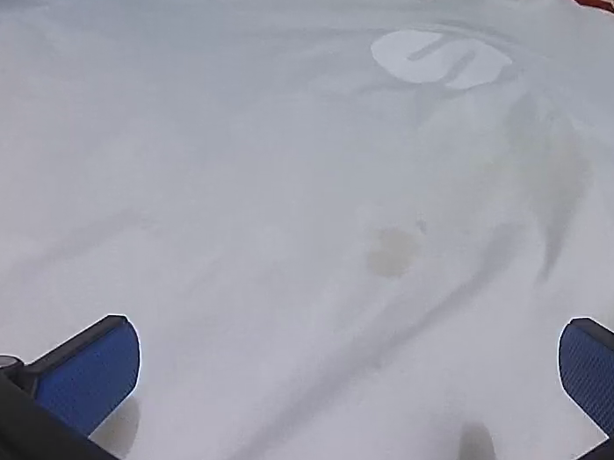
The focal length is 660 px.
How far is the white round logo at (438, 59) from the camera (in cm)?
46.6
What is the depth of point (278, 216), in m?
0.283
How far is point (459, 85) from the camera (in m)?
0.435
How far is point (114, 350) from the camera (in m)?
0.125
